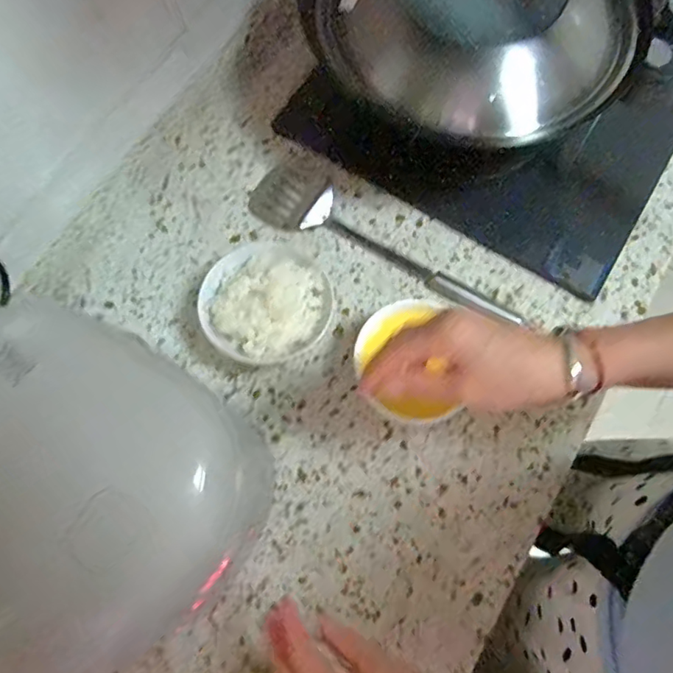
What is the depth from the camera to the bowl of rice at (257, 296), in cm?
58.0
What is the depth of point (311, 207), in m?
0.618
